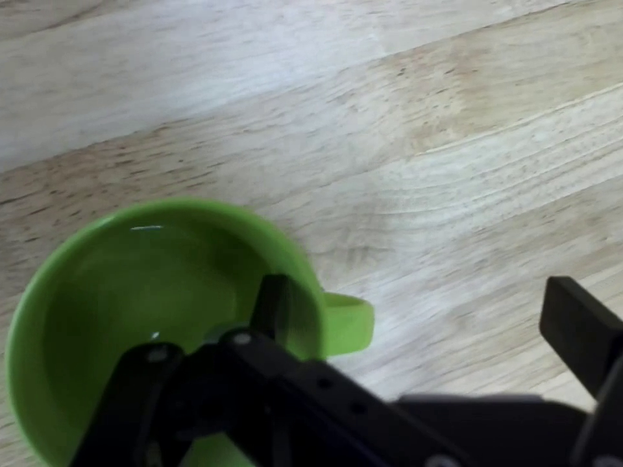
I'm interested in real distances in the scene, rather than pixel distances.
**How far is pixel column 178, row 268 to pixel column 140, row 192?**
4.3 centimetres

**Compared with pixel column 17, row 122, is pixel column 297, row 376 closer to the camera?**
yes

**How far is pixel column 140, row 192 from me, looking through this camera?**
22.3 centimetres

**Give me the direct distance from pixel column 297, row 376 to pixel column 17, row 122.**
18.6 centimetres

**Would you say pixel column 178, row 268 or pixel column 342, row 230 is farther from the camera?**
pixel column 342, row 230

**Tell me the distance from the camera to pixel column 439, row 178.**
25.2 centimetres

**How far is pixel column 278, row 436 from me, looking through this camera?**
9.7 centimetres

